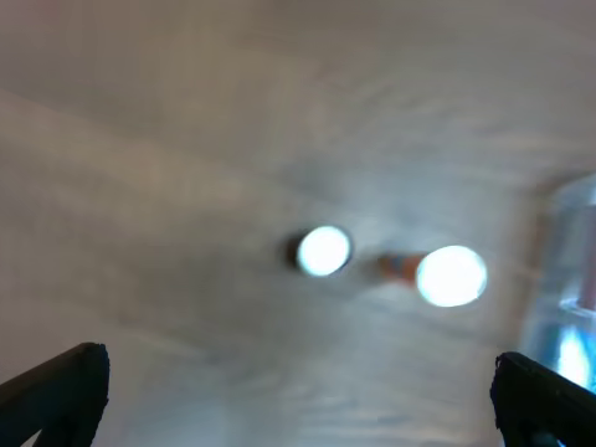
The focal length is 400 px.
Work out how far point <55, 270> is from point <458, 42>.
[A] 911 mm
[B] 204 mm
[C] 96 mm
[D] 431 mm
D
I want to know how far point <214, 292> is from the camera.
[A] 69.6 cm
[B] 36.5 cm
B
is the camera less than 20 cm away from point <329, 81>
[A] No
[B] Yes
A
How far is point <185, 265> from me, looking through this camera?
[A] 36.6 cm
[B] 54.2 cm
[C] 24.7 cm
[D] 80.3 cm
A
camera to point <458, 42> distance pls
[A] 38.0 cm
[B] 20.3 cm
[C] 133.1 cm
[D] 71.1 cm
A
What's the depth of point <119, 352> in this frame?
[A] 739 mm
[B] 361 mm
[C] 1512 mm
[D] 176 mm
B
